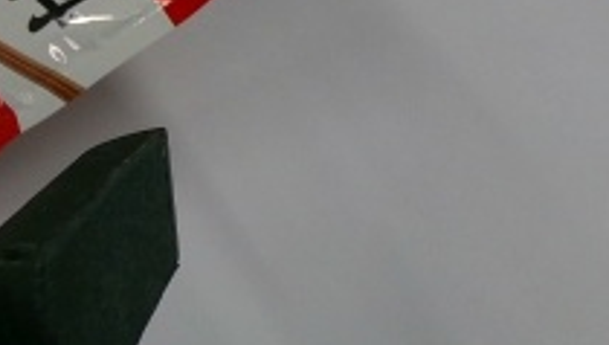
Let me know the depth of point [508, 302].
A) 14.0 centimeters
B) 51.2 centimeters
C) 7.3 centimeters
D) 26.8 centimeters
D
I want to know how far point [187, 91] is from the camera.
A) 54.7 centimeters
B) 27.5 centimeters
B
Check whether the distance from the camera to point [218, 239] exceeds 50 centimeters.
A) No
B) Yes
A
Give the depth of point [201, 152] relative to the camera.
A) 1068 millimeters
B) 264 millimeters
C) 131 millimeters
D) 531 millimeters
B
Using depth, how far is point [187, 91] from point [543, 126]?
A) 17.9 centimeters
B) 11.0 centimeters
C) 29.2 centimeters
A
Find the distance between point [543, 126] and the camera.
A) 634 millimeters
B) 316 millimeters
B
